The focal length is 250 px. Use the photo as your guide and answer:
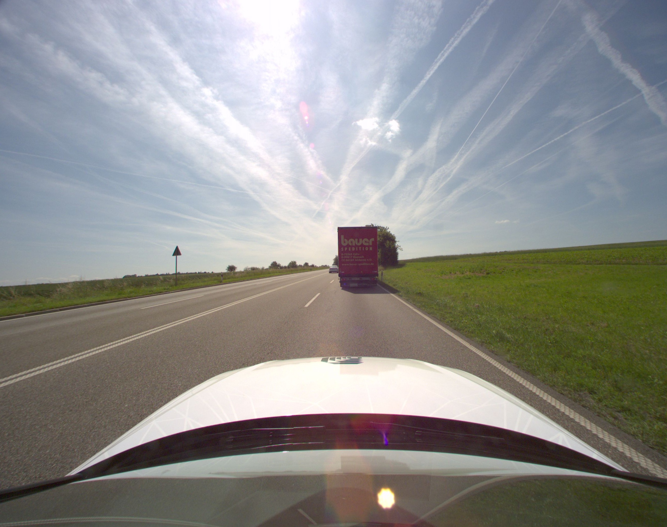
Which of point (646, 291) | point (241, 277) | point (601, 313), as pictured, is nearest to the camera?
point (601, 313)

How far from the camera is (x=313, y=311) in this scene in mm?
8164

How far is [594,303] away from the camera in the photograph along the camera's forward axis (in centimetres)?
837

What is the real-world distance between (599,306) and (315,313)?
9.01m

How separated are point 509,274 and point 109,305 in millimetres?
28655

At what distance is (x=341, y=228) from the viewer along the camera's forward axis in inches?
617

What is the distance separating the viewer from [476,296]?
11.1 meters

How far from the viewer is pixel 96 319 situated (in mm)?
7733

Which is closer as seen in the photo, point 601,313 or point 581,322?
point 581,322

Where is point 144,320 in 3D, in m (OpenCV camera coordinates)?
(-5.78, 1.72, 7.44)

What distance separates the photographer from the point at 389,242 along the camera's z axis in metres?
44.5

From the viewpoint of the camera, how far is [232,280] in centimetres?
2577

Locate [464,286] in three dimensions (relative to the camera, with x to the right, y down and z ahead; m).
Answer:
(7.40, 1.44, 14.65)

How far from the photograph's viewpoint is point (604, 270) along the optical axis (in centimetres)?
1842

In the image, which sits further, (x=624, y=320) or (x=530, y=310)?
(x=530, y=310)

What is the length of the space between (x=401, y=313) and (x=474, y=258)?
50484mm

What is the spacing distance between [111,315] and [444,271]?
29.0 m

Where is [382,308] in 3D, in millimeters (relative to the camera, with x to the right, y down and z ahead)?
(1526, 1572, 8639)

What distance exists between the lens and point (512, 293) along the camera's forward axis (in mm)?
11313

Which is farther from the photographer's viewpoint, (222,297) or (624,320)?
(222,297)

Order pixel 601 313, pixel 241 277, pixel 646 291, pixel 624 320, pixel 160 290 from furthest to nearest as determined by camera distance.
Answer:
pixel 241 277 > pixel 160 290 > pixel 646 291 > pixel 601 313 > pixel 624 320

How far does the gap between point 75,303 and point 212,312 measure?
728 centimetres

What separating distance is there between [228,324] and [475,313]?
694 cm
